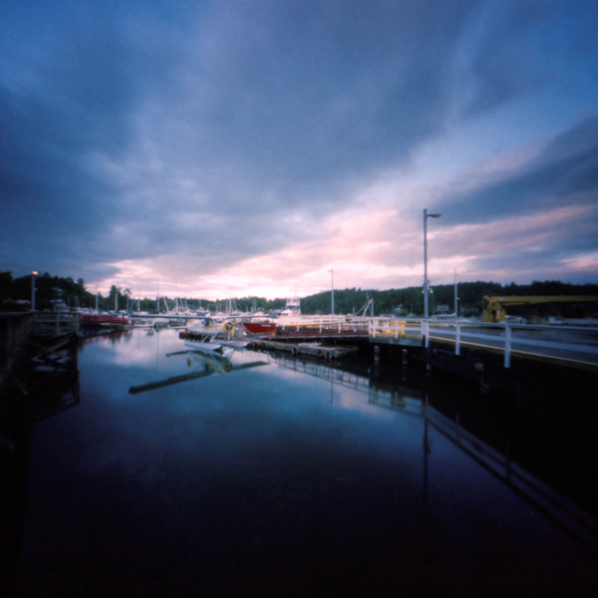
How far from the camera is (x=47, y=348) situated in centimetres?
1260

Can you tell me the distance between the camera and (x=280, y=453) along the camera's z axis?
6.24 m

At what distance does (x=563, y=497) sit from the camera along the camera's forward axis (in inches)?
186

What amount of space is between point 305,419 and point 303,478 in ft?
10.1

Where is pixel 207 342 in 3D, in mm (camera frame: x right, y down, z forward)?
(-7547, 3664, 21543)

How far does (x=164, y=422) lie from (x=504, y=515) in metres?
8.49

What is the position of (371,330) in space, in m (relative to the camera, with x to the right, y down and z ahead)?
(4.96, 2.21, 18.55)

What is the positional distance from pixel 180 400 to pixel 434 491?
29.3 feet

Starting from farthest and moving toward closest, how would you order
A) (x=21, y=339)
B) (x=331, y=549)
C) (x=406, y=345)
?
(x=406, y=345) > (x=21, y=339) > (x=331, y=549)

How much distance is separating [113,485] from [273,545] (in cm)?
355

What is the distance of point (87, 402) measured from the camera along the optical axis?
10.0m

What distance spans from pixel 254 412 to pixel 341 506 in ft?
16.4

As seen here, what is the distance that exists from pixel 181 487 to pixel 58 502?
2098mm

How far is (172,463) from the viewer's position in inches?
228

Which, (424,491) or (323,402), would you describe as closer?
(424,491)

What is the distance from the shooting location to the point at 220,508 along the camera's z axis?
4.37 m

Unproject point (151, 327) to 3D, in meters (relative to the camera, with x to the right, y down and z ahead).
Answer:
(-29.56, 5.87, 52.32)

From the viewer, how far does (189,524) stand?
399cm

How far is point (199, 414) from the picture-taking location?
8805 mm

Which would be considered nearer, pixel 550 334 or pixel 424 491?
pixel 424 491

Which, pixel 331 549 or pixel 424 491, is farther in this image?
pixel 424 491

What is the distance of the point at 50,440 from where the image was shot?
22.6ft

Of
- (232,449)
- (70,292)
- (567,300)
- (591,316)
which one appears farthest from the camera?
(70,292)
